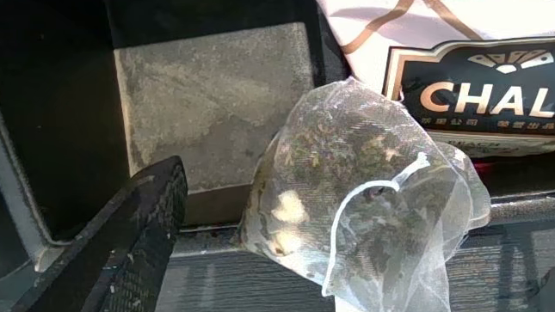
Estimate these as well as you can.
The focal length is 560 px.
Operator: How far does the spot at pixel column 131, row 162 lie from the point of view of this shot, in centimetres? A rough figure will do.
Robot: 19
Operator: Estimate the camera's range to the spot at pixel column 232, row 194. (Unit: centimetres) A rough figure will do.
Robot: 17
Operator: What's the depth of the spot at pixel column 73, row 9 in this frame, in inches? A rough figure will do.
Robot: 7
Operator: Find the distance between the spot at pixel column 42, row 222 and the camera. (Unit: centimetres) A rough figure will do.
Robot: 14
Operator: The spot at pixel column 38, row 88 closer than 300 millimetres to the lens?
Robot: yes
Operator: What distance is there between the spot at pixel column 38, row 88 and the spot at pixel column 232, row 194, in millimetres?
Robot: 59
